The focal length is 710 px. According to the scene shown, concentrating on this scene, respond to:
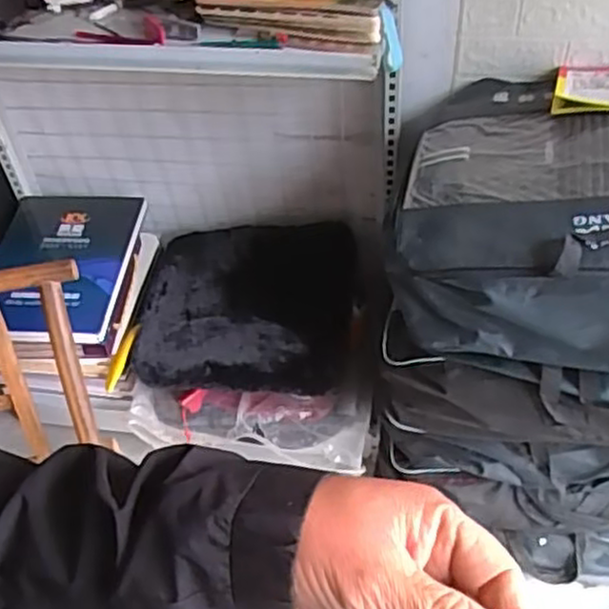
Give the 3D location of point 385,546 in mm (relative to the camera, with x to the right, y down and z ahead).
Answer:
(34, 103, 300)

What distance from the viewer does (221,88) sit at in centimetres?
151.2

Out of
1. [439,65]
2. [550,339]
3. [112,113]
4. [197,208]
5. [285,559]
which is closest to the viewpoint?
[285,559]

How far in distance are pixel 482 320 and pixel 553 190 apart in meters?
0.227

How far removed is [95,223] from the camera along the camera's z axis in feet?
5.605

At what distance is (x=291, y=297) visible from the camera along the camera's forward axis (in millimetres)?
1667

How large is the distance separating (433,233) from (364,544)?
2.812 feet

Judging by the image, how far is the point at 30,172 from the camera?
1.796 metres

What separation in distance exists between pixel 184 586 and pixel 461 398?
100.2cm

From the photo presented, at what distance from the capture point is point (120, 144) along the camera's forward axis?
171.2cm

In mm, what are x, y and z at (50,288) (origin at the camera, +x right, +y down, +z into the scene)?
(-451, -27, 1257)

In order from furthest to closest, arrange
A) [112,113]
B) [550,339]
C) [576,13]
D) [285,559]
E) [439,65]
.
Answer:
1. [112,113]
2. [439,65]
3. [576,13]
4. [550,339]
5. [285,559]

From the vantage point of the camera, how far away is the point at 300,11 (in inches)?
42.46

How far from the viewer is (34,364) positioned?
1.542 metres

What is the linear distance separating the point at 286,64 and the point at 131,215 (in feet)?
2.465

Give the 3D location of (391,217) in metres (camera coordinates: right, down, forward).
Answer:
(0.143, -0.142, 1.197)

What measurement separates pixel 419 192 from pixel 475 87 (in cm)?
34.8

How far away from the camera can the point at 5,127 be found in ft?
5.520

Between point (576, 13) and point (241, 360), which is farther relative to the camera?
point (241, 360)

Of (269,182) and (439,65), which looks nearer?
(439,65)

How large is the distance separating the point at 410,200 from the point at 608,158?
1.005 feet

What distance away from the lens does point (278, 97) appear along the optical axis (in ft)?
4.984

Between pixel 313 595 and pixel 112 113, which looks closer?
pixel 313 595
